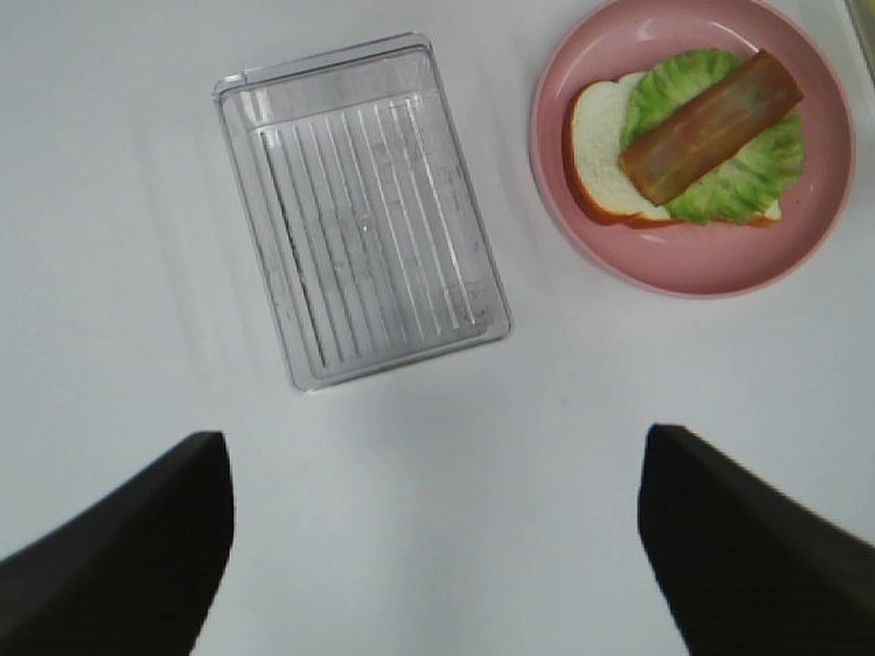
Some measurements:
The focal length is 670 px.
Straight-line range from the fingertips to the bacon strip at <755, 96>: 15.9 inches.
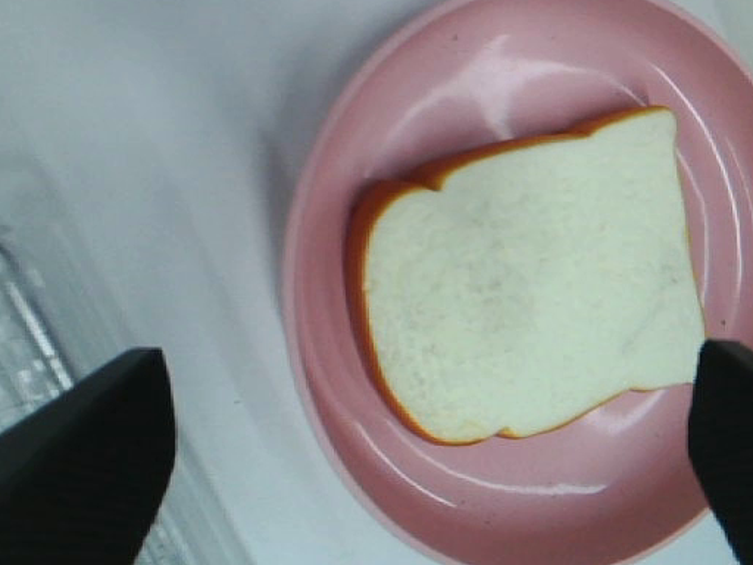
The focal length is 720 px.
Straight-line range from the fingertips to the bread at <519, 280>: 5.3 inches.
